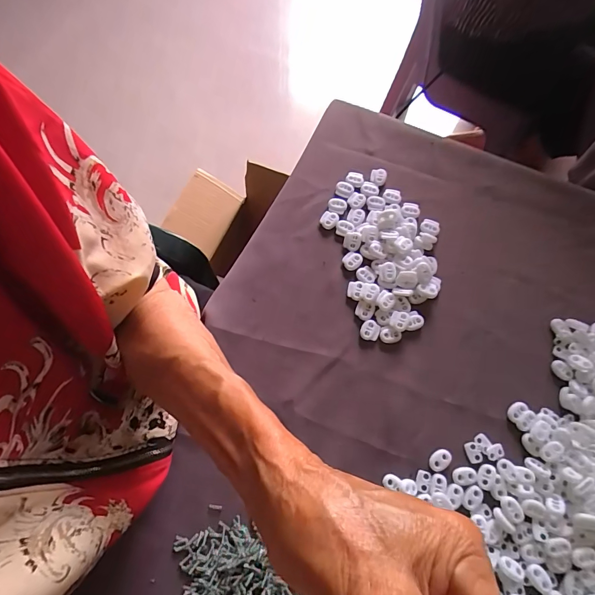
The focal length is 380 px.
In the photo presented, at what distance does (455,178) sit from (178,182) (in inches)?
39.49

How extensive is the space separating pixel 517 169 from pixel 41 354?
0.52 metres

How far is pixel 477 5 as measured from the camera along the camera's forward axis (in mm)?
632

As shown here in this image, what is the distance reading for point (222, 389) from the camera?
0.704ft

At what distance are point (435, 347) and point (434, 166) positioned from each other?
227 millimetres

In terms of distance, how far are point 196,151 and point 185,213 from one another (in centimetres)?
44.4

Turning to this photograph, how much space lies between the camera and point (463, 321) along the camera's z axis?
418 mm

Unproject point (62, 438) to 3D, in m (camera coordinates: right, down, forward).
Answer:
(-0.168, 0.100, 0.271)

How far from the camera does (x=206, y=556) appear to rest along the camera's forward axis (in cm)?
33.2

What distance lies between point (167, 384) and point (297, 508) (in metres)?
0.13

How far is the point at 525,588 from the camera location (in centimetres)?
33.2

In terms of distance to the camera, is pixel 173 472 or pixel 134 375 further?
pixel 173 472

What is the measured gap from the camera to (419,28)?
0.76 metres

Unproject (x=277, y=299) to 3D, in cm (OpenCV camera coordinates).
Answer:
(-2.2, 0.2, 41.7)

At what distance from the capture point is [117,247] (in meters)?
0.24

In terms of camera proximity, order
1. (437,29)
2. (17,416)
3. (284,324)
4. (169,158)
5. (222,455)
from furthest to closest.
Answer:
1. (169,158)
2. (437,29)
3. (284,324)
4. (17,416)
5. (222,455)

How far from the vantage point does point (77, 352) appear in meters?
0.27

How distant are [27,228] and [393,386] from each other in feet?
1.08

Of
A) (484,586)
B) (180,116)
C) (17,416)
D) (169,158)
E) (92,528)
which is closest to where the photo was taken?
(484,586)

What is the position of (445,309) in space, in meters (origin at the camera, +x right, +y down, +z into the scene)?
(0.161, 0.013, 0.419)

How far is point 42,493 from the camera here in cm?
25.6

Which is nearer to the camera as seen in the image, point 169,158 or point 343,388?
point 343,388
